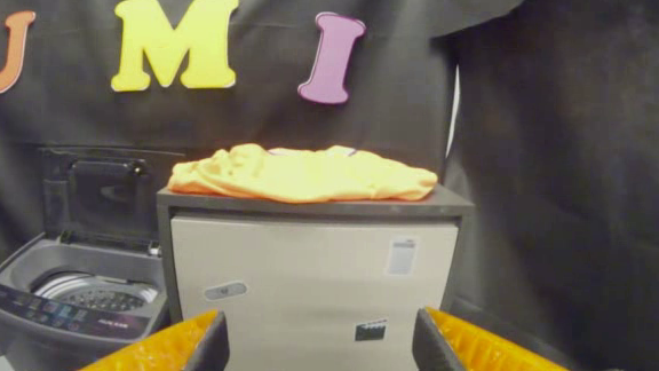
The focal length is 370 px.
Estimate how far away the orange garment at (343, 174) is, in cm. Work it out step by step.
Physical span ≈ 35.8 cm
Opposite edges: (173, 170), (436, 177)
Apparent span = √((436 - 173)² + (177 - 170)²) = 263 px
Depth = focal length · physical span / apparent span = 370 · 35.8 / 263 = 50.4 cm
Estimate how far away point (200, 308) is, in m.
0.413
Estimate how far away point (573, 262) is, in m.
0.566
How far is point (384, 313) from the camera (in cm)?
44.7
